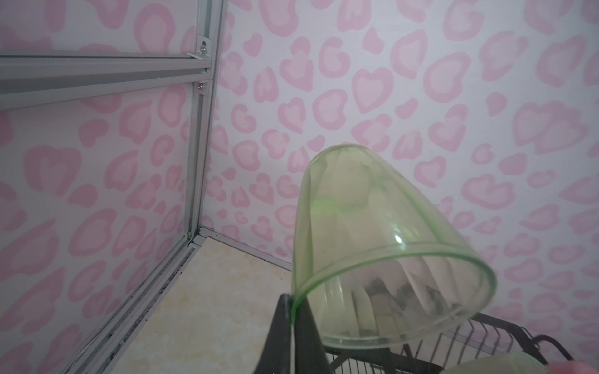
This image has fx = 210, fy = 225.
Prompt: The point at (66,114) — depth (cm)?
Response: ~22.3 cm

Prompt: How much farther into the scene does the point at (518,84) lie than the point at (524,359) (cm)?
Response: ~12.1 cm

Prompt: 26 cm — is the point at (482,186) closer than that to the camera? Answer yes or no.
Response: no

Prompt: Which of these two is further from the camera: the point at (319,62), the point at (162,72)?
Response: the point at (319,62)

